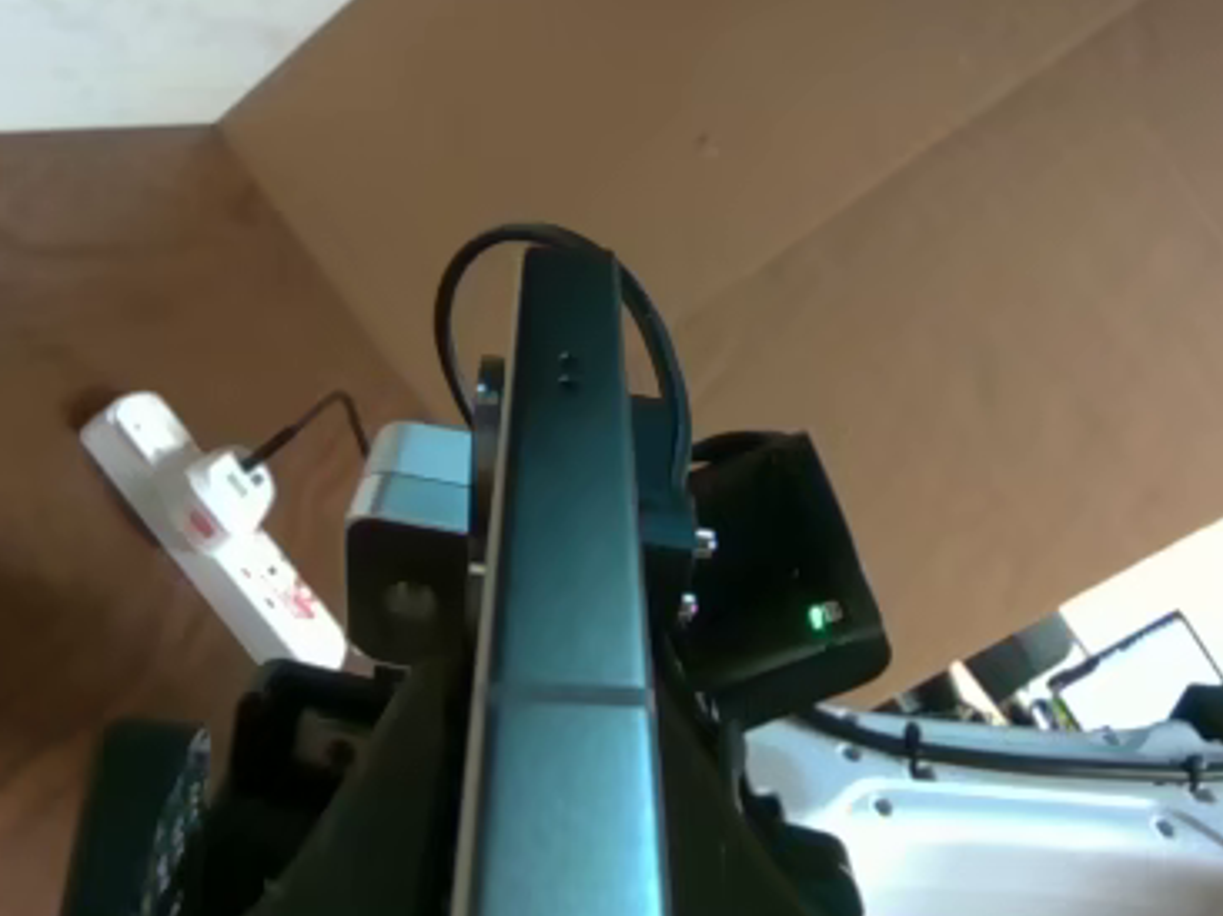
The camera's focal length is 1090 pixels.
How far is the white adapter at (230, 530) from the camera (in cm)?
61.4
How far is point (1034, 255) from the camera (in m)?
0.882
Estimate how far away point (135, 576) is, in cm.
60.0
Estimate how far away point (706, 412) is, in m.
0.974
